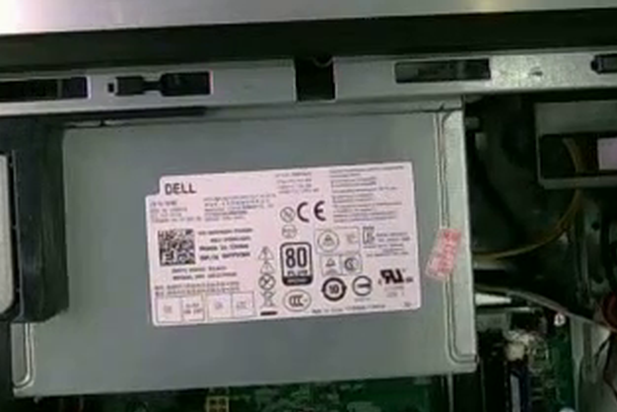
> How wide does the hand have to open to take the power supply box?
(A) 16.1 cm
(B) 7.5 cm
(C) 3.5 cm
(B) 7.5 cm
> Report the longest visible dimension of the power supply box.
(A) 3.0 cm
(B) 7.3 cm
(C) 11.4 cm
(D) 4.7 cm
(C) 11.4 cm
